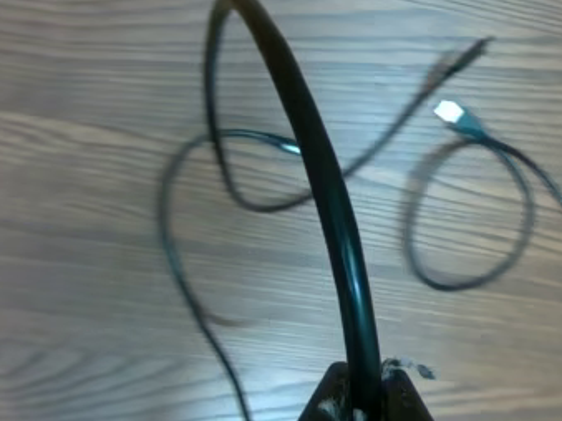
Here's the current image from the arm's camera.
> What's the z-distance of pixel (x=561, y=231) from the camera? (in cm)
Depth: 40.3 centimeters.
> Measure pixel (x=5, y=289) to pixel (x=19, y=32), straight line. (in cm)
Roughly 17.2 centimeters in a straight line.
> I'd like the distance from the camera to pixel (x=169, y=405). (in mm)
It's 419 millimeters away.
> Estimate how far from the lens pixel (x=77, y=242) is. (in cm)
Roughly 40.1 centimeters from the viewpoint.
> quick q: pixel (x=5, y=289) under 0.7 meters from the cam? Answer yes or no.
Yes
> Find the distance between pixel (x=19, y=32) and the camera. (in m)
Depth: 0.381 meters.
